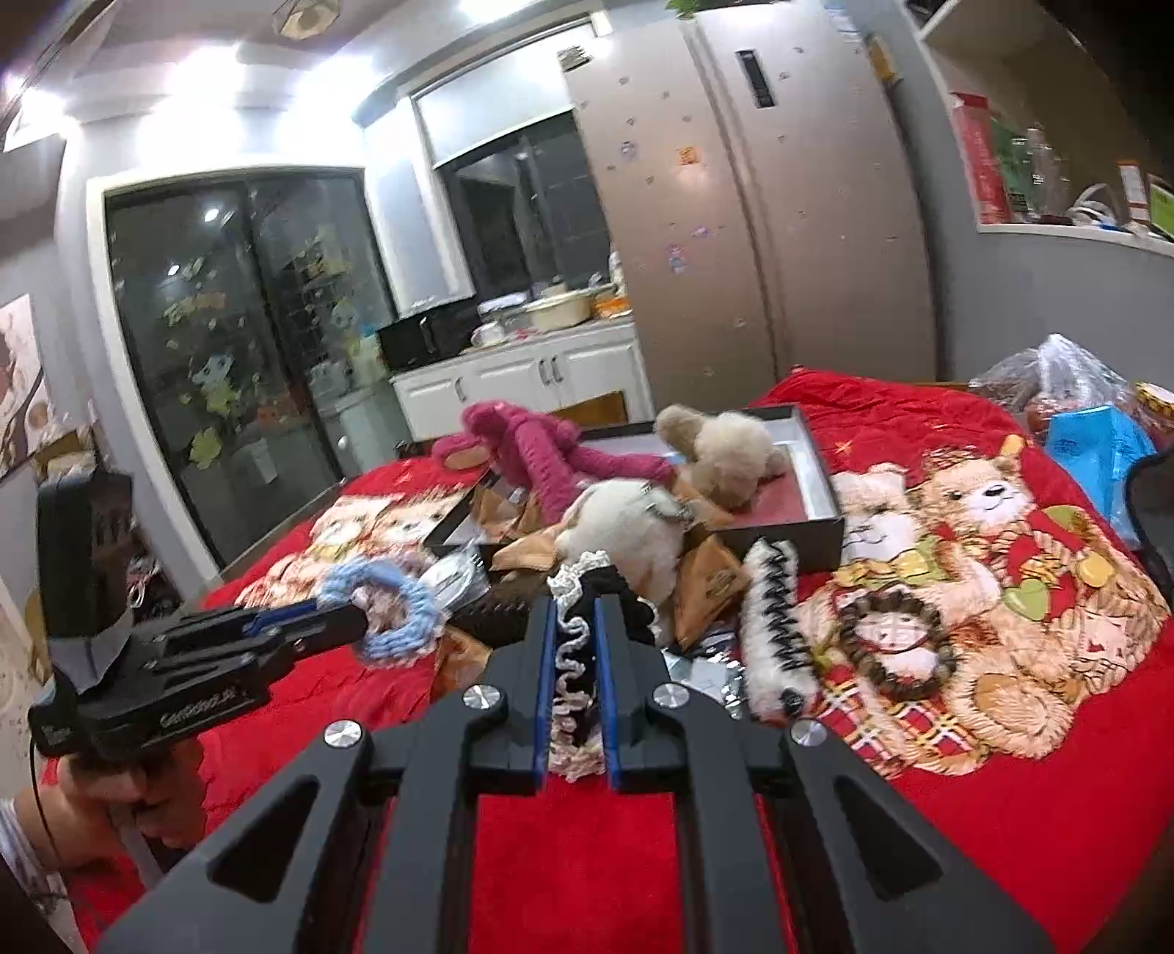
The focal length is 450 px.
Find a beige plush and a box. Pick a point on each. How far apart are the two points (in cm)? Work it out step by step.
Beige plush: pixel (731, 452), depth ≈ 30.1 cm
Box: pixel (808, 508), depth ≈ 30.9 cm
Gap in the image plane ≈ 7.9 cm
Depth gap = 30.9 - 30.1 = 0.8 cm
Total distance = √(gap in the image plane² + depth gap²) = √(7.9² + 0.8²) = 7.9 cm
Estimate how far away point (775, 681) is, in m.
0.163
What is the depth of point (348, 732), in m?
0.061
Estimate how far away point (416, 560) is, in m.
0.321
